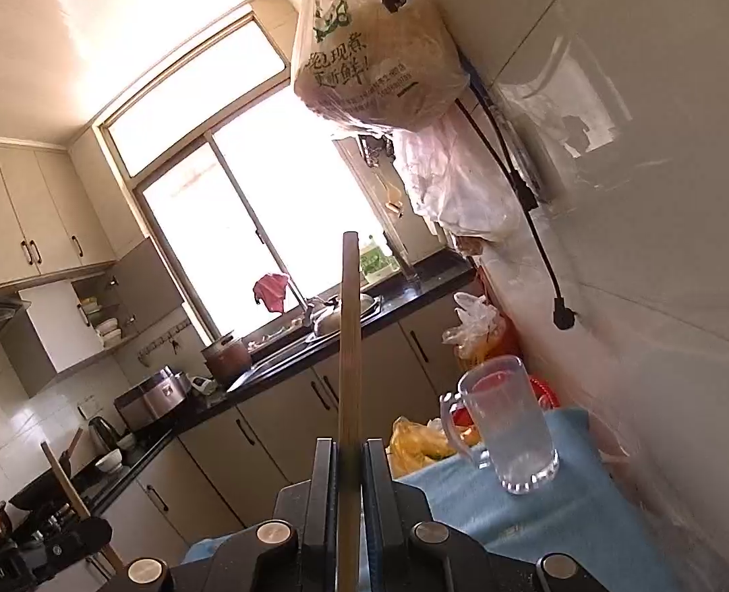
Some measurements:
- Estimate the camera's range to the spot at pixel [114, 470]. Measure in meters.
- about 1.37m
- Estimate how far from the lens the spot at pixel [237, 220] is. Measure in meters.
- about 2.12m
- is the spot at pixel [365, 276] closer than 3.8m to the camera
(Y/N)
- Y
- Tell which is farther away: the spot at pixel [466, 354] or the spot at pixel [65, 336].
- the spot at pixel [65, 336]
